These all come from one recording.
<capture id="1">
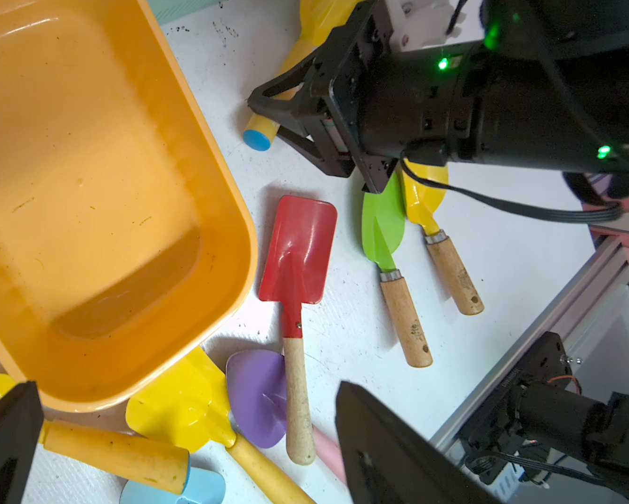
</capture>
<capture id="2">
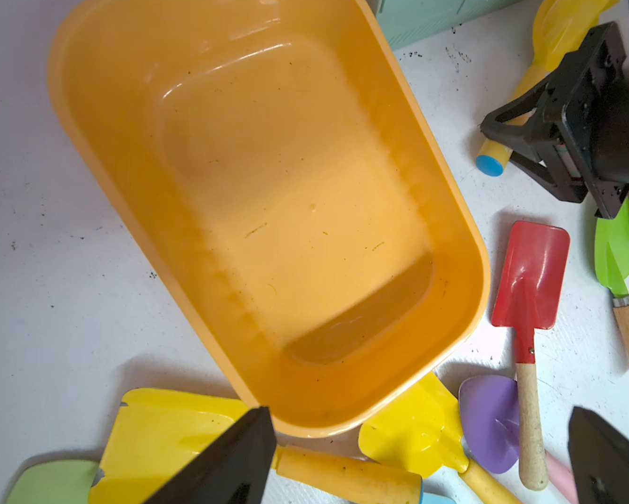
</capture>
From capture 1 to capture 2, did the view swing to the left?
yes
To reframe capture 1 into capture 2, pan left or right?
left
